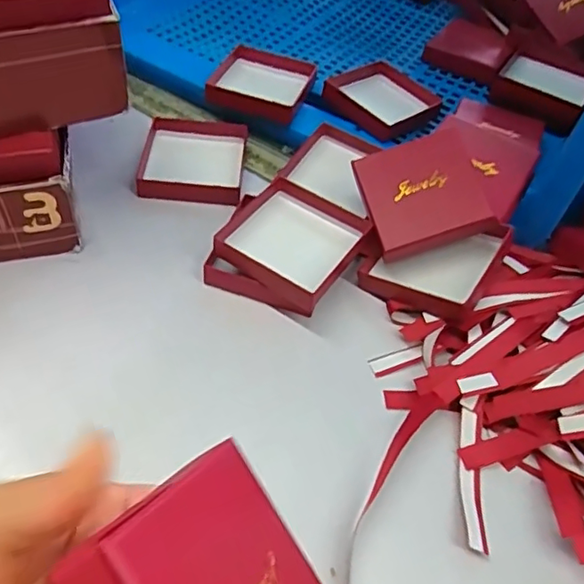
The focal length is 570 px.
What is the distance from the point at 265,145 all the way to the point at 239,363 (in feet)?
0.809

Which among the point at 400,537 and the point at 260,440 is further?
the point at 260,440

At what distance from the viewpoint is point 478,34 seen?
0.689 meters

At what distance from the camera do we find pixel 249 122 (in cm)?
56.8

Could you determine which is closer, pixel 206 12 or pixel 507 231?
pixel 507 231

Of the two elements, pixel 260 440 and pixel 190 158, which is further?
pixel 190 158

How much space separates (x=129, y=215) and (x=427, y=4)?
1.732ft

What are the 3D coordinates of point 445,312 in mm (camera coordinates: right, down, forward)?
(116, 16, 432)

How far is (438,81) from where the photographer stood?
0.657 meters

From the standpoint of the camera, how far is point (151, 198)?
1.665 feet

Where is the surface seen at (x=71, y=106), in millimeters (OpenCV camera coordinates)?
(-155, -130, 401)

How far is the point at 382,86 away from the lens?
2.046 feet

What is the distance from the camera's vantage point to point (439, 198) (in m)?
0.445

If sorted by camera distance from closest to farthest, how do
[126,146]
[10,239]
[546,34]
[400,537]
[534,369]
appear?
1. [400,537]
2. [534,369]
3. [10,239]
4. [126,146]
5. [546,34]

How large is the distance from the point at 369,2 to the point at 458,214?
1.509ft

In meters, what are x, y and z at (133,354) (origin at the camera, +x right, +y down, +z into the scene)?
(-0.118, 0.046, 0.423)

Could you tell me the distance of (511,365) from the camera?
398mm

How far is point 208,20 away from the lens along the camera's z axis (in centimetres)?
69.0

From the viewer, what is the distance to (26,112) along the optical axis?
1.286 feet

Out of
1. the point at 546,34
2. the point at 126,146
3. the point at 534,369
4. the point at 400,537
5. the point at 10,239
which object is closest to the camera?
the point at 400,537

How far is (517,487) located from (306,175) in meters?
0.325

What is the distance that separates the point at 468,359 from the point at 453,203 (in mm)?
121

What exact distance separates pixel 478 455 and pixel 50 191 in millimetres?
349
